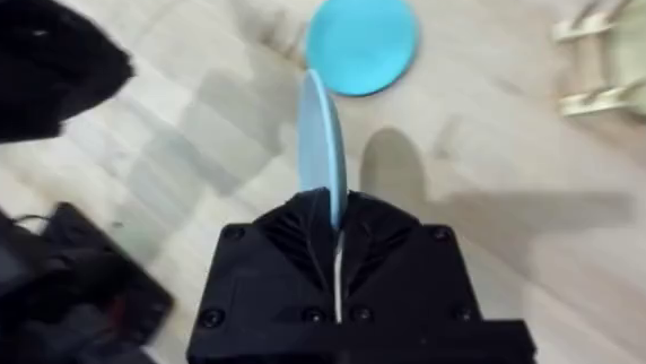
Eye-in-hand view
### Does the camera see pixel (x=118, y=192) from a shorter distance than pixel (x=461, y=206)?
no

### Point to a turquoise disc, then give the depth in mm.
(x=360, y=39), 422 mm

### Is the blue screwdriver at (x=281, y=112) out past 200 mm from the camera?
I can't spot any blue screwdriver.

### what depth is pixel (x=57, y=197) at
529 mm

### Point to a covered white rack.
This photo doesn't show any covered white rack.

